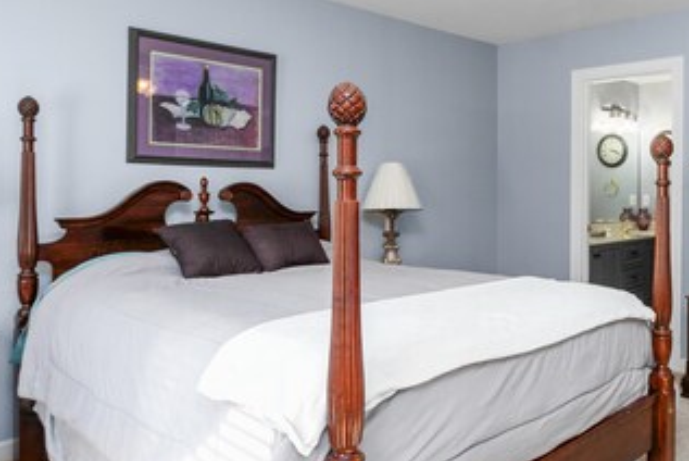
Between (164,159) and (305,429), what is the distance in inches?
97.9

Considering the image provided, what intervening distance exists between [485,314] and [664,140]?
3.27 ft

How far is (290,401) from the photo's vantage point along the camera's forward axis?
1520 mm

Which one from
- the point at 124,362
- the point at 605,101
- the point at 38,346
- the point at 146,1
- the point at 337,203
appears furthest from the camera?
the point at 605,101

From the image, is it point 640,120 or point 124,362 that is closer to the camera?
point 124,362

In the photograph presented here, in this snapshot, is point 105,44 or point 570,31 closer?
point 105,44

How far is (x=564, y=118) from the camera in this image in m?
4.82

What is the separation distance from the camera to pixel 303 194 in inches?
164

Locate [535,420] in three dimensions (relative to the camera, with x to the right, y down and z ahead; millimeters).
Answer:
(565, 559, 1904)

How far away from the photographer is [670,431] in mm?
2411

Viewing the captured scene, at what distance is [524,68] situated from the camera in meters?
5.09

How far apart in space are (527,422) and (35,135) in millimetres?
2554

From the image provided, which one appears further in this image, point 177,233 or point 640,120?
point 640,120

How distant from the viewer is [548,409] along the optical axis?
6.41 ft

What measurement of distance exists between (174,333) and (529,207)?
11.8 feet

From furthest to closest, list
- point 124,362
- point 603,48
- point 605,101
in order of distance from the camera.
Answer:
1. point 605,101
2. point 603,48
3. point 124,362

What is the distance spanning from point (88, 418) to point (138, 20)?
2.00 m

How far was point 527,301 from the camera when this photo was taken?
2192mm

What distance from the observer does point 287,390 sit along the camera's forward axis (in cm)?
155

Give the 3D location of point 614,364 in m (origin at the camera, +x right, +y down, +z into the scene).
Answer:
(0.95, 0.47, 2.22)

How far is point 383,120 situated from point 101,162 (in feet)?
6.00

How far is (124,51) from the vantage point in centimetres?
354

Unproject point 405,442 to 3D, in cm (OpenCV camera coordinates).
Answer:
(15, 50, 158)
